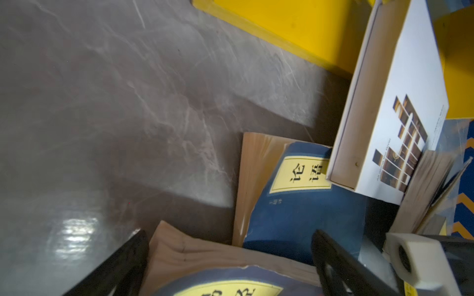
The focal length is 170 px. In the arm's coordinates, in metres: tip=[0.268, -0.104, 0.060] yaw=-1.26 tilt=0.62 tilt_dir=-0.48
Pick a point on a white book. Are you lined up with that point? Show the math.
White book: at (399, 102)
Where the gripper would land, going straight down: (202, 208)
Offset right in the image ≈ 0.169 m
Offset up in the image ≈ 0.085 m
Image right, in the arm's axes = (cos(yaw), sin(yaw)) = (cos(-1.26), sin(-1.26)) = (0.306, -0.952)
Image up, in the arm's axes = (-sin(yaw), cos(yaw)) = (0.952, 0.306)
Move = offset right × image right + offset up × image up = 0.169 × (0.306, -0.952) + 0.085 × (0.952, 0.306) = (0.133, -0.135) m
Target = tip + move = (0.268, -0.104) + (0.133, -0.135) = (0.401, -0.239) m
Distance to move = √(0.133² + (-0.135)²) = 0.190 m
Lined up (within 0.02 m)? 0.190 ≥ 0.02, so no
